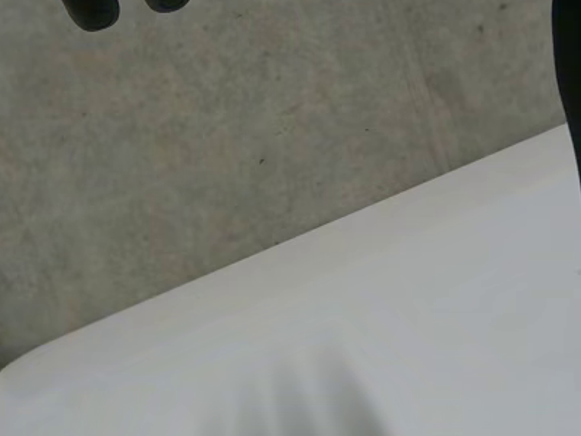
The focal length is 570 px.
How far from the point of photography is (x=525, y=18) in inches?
27.97

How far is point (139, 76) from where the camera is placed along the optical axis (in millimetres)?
660

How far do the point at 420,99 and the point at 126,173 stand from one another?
0.373 meters

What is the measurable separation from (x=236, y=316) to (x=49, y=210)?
0.870ft

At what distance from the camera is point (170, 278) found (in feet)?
2.361

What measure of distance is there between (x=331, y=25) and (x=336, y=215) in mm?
236

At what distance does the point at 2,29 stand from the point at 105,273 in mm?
294

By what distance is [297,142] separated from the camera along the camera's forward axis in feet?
2.308

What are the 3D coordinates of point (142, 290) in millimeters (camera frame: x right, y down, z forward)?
(-179, 88, 718)

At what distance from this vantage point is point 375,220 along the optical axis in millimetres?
659

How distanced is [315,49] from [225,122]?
13.9 centimetres

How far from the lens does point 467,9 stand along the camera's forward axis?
0.697 meters

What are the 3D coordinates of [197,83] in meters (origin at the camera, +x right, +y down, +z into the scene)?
(-0.108, -0.158, 0.670)

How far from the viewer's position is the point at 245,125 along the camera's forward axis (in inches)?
27.14

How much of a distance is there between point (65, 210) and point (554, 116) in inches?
25.07

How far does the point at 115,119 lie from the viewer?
2.188ft

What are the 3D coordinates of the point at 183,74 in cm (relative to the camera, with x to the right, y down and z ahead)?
(-12.4, -16.7, 66.6)

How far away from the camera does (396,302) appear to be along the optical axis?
491 millimetres
